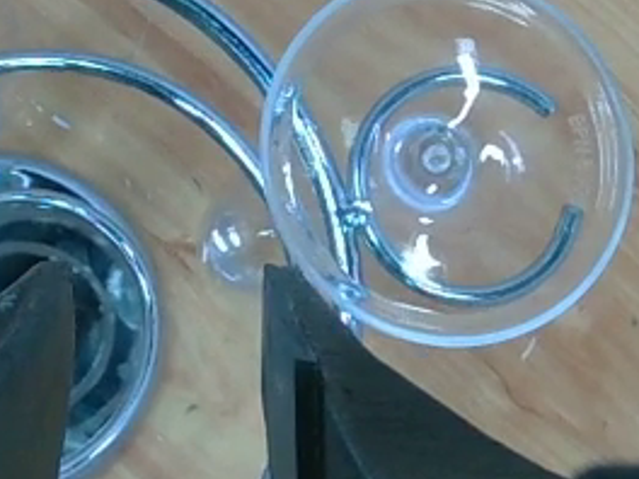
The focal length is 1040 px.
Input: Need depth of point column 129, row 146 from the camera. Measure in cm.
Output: Close to 44.1 cm.
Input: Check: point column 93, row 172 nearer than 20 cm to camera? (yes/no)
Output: no
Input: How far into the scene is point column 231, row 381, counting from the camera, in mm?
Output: About 443 mm from the camera.
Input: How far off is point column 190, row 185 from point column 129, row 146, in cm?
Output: Roughly 3.1 cm.
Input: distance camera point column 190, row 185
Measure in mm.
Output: That's 446 mm.
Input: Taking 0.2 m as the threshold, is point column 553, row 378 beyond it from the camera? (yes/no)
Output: yes
